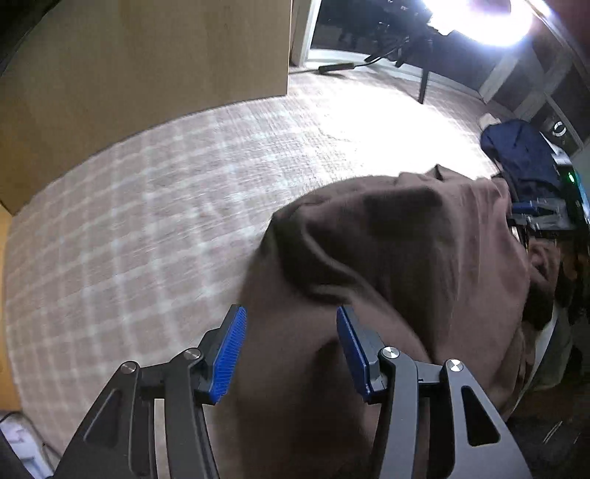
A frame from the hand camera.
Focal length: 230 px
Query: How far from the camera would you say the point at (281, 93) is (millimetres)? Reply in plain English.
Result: The point at (281, 93) sits 286 millimetres from the camera.
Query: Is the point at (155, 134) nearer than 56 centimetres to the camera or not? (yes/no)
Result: Yes
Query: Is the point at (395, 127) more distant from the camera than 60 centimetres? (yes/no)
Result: No
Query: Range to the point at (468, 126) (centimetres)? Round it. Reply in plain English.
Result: Along the camera's viewing axis, the point at (468, 126) is 38 centimetres out.
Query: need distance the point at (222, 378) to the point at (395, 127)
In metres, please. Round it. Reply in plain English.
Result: The direct distance between the point at (222, 378) and the point at (395, 127) works out to 0.39 metres.
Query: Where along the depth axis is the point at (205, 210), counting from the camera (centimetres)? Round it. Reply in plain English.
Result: Measured from the camera, the point at (205, 210) is 21 centimetres away.
